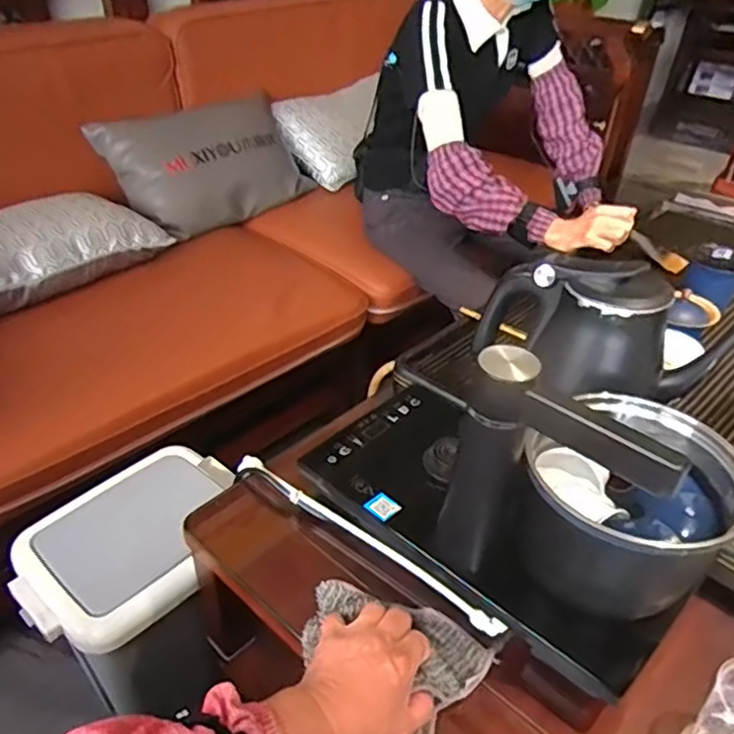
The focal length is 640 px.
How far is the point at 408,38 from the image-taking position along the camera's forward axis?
1.22 meters

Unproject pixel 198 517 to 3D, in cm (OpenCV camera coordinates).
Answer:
(-18.5, 16.5, 67.7)

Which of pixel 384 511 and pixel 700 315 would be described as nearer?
pixel 384 511

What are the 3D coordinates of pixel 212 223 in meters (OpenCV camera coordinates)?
(-0.357, -0.329, 1.467)

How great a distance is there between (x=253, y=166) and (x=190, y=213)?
0.18 metres

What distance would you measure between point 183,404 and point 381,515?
51.9cm

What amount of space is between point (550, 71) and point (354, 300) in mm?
604

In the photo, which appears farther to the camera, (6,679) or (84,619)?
(6,679)

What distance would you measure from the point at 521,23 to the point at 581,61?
0.88 meters

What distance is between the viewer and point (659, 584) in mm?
525

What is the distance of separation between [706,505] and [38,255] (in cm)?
105.9

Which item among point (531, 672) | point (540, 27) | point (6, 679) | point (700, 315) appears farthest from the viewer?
point (540, 27)

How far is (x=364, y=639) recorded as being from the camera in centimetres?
50.0

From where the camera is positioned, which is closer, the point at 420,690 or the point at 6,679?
the point at 420,690

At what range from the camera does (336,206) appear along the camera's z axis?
1.55 meters

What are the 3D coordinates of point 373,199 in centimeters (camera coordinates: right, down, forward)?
(1.1, -36.5, 143.3)

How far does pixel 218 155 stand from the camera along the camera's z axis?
1.45 metres

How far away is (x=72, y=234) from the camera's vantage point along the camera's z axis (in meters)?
1.17

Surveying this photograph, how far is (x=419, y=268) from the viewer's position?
1.38 m

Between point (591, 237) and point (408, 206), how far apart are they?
41.5 cm

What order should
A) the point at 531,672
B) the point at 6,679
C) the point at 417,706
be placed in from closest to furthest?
the point at 417,706, the point at 531,672, the point at 6,679

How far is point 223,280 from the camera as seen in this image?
125.2 cm

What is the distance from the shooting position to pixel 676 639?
0.59 meters
